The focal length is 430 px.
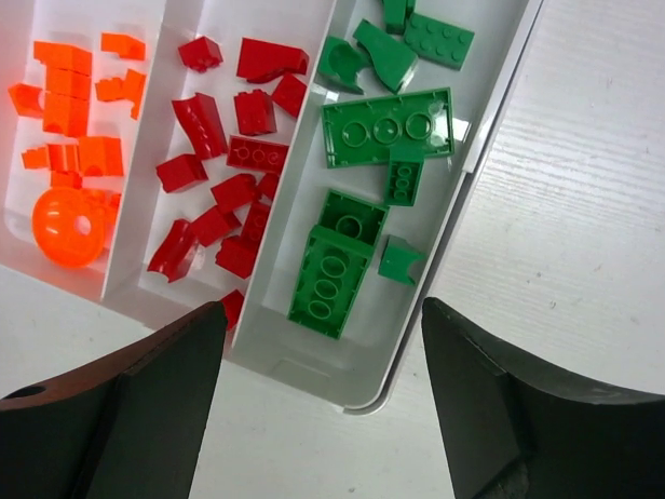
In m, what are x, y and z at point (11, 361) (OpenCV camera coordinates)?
(-0.225, 0.078, 0.298)

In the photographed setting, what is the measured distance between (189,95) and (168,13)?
4.2 cm

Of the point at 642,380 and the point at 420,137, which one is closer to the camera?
the point at 420,137

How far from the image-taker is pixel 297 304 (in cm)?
23.4

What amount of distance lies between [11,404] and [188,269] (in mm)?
196

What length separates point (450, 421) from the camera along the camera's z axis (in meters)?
0.11

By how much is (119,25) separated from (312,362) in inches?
8.66

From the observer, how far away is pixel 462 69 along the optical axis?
211 mm

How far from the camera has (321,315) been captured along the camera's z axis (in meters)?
0.23

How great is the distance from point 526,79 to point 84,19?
245mm

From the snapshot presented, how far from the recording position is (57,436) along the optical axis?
0.200 feet

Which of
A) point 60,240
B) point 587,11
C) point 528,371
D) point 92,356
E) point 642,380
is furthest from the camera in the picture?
point 92,356

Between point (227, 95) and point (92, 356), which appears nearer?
point (227, 95)

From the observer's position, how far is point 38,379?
0.973 ft

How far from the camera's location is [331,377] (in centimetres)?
23.9

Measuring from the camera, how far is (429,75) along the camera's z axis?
21.4 cm

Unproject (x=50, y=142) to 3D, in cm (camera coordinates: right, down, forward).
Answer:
(-17.2, -6.5, 25.9)

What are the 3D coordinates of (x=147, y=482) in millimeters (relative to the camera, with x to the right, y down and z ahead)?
(-39, 49, 88)

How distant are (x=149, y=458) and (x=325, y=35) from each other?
0.580 feet

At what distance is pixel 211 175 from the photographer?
9.60 inches

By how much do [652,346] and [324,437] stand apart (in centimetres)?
19.5

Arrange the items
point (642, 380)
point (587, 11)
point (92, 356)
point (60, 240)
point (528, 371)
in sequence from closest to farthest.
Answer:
1. point (528, 371)
2. point (587, 11)
3. point (642, 380)
4. point (60, 240)
5. point (92, 356)

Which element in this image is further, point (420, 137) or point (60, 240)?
point (60, 240)
